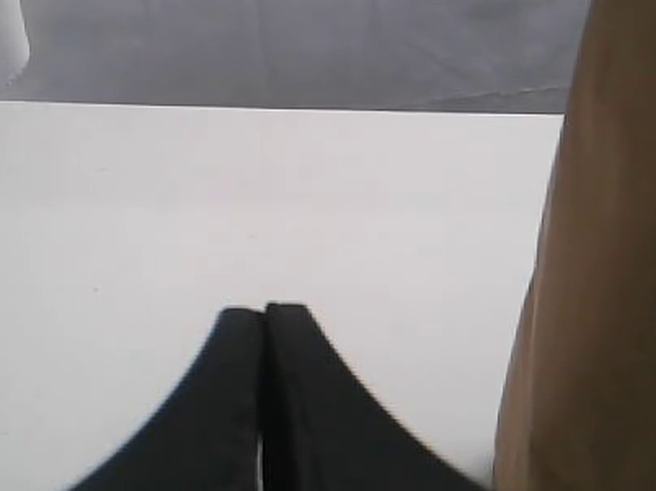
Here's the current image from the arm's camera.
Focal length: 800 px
<question>Please determine whether the point at (191, 387) is closer to the camera than the point at (118, 139). True or false?</question>
<answer>true</answer>
<question>In this picture, how far from the camera is the point at (7, 35)?</question>
<answer>86.0 cm</answer>
<question>How far is the point at (229, 229) from me, looking through this camera?</question>
<answer>50.4 cm</answer>
<question>Give the depth of the point at (361, 447) relative to the camera.</question>
<answer>7.9 cm</answer>
<question>How do the point at (255, 48) and the point at (95, 113) compare, which is closer to the camera?</question>
<answer>the point at (95, 113)</answer>
